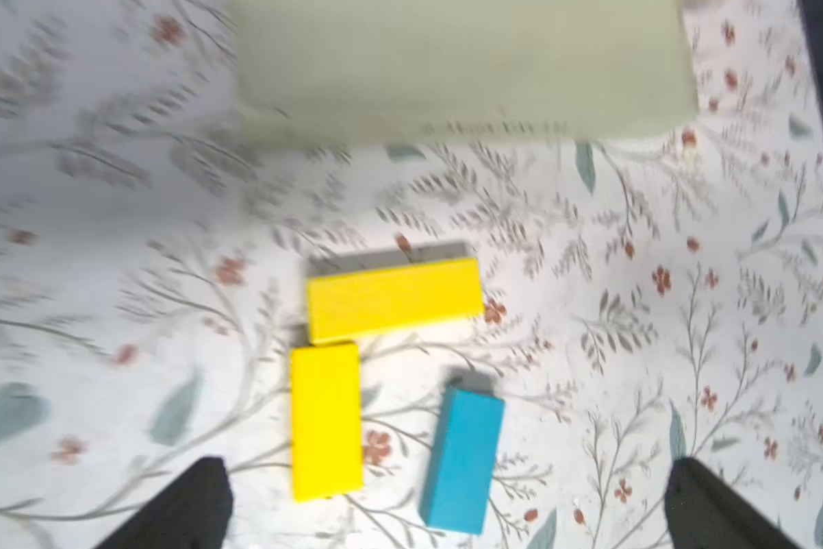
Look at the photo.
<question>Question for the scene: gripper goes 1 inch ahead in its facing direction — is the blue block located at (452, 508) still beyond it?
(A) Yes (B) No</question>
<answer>(A)</answer>
